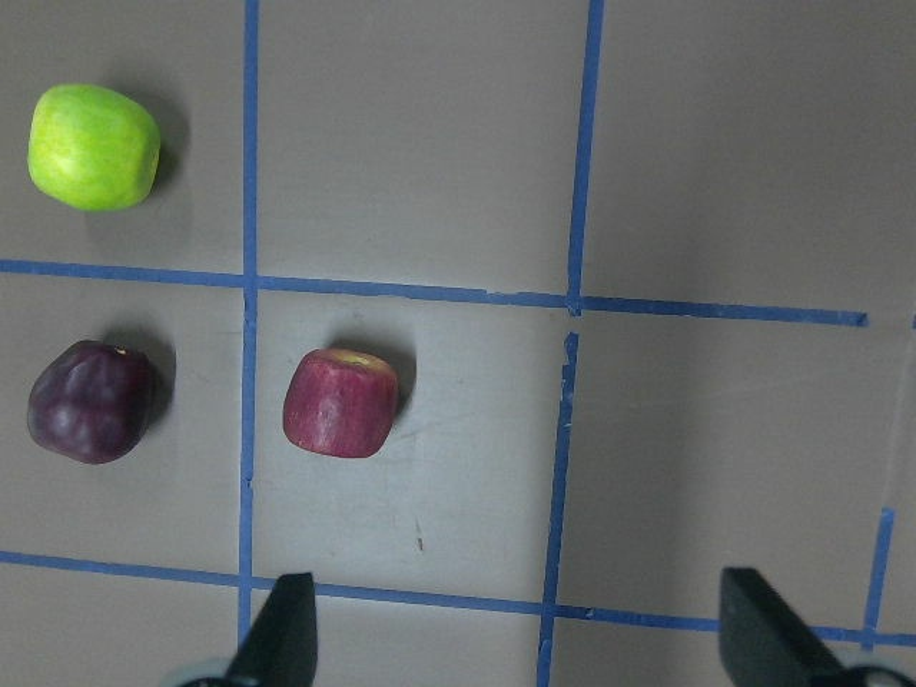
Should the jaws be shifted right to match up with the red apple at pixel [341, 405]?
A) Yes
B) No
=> B
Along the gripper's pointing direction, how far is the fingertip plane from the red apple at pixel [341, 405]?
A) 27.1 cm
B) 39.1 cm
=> A
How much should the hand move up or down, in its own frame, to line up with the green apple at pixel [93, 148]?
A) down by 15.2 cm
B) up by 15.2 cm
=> B
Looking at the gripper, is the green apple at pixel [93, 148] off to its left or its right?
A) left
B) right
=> A
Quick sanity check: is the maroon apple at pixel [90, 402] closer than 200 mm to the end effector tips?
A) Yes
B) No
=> B
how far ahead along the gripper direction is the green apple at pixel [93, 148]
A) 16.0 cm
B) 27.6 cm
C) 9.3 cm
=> B
